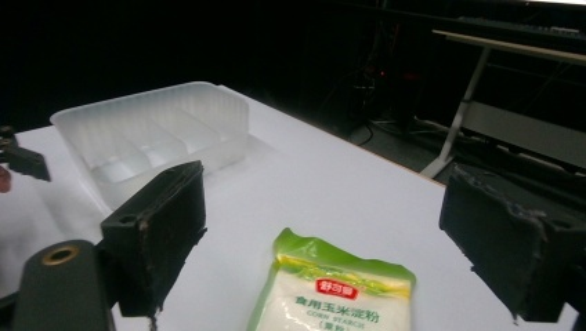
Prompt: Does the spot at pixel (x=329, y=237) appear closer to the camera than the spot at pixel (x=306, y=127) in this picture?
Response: Yes

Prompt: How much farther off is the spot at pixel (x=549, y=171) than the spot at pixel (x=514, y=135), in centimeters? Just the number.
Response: 24.4

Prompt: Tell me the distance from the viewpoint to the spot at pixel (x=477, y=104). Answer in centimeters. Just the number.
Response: 151.9

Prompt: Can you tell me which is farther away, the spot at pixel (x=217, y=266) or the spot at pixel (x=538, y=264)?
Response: spot at pixel (x=217, y=266)

